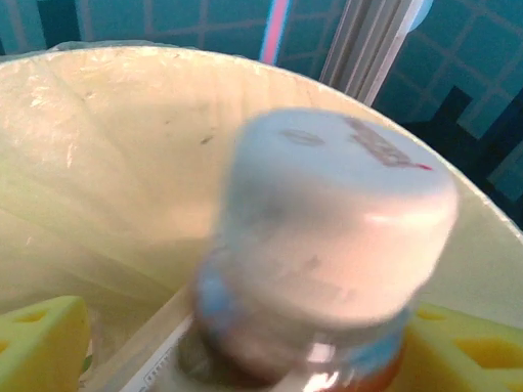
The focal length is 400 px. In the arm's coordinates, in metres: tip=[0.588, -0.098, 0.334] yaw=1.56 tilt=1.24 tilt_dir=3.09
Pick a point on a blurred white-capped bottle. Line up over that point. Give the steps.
Blurred white-capped bottle: pixel (332, 214)
Where the gripper would land: (226, 315)
Offset right in the image ≈ 0.012 m
Offset up in the image ≈ -0.002 m
Image right, in the arm's axes = (cos(yaw), sin(yaw)) = (cos(1.56), sin(1.56)) = (0.011, 1.000)
Image up, in the arm's axes = (-sin(yaw), cos(yaw)) = (-1.000, 0.011)
Move = offset right × image right + offset up × image up = 0.012 × (0.011, 1.000) + (-0.002) × (-1.000, 0.011) = (0.002, 0.012) m
New position = tip + move = (0.588, -0.098) + (0.002, 0.012) = (0.590, -0.086) m
Distance to move = √(0.002² + 0.012²) = 0.012 m
Lined up before moving (within 0.02 m)? 0.012 < 0.02, so yes
